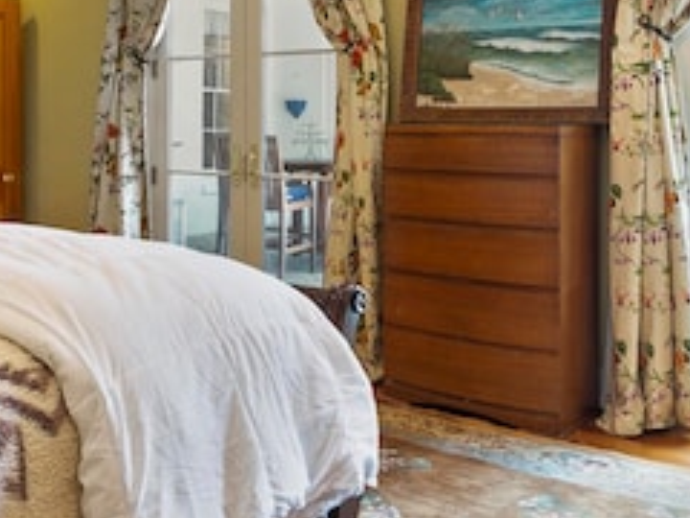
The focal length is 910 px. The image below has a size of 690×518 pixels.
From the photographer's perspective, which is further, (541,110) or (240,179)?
(240,179)

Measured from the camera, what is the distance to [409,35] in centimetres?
393

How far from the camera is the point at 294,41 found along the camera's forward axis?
4383mm

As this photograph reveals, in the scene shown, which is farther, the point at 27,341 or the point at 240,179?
the point at 240,179

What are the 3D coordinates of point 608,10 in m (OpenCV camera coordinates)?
(1.01, -0.97, 3.46)

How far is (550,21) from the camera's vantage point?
3588 mm

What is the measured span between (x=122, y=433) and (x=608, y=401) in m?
2.69

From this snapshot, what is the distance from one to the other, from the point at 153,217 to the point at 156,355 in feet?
12.3

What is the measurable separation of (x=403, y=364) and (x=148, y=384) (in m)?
2.50

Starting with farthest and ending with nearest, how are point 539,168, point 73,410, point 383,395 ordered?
point 383,395, point 539,168, point 73,410

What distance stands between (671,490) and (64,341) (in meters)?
2.30

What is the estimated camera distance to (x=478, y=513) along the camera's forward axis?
9.22 feet

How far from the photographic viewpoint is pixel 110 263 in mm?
1557

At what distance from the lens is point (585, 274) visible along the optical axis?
355 cm

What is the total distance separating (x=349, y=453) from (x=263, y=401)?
25 centimetres

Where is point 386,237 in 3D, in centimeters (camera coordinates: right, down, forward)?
(16, -10, 376)

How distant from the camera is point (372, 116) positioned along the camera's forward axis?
3986 mm

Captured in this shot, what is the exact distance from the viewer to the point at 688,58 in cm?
346

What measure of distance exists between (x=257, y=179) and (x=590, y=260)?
5.79ft

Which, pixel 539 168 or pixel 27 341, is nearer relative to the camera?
pixel 27 341

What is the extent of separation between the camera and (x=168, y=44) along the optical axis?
4.82m

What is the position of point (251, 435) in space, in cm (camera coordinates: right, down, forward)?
(-15, 27, 148)

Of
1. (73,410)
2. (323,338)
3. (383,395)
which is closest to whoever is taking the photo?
(73,410)
